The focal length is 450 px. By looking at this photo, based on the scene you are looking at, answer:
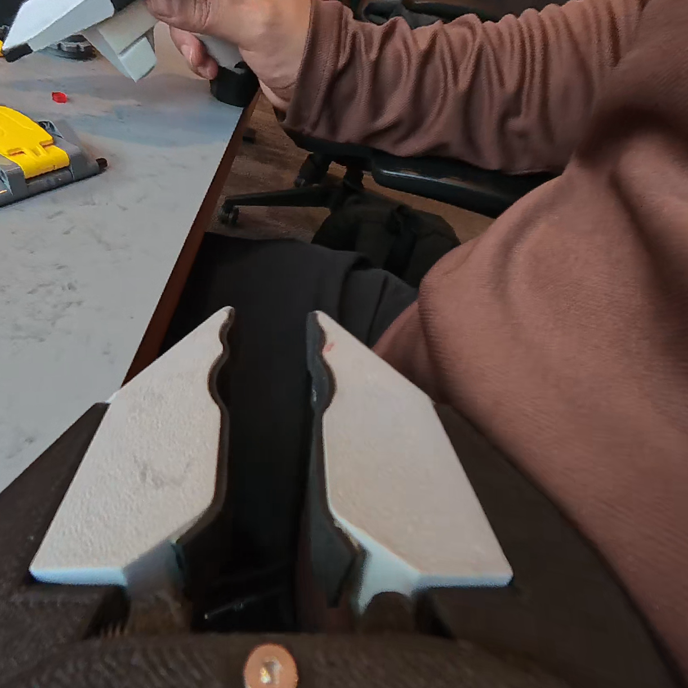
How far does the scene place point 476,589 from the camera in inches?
2.55

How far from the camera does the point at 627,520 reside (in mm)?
139

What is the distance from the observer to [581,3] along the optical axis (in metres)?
0.327

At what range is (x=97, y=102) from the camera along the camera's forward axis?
272 millimetres

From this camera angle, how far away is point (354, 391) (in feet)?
0.323

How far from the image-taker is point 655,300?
6.41 inches

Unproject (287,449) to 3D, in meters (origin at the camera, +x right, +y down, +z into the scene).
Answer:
(-0.036, 0.063, 0.263)

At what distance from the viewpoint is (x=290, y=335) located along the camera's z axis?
30.6 centimetres

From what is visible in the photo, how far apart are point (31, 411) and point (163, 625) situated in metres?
0.109

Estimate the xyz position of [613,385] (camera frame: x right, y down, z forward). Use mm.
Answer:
(80, 13, 155)

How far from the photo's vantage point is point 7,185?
182 mm

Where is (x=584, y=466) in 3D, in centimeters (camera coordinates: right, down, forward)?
(7.0, 3.8, 15.0)

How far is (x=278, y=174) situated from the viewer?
1.646 meters

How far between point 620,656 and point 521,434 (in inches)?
4.18
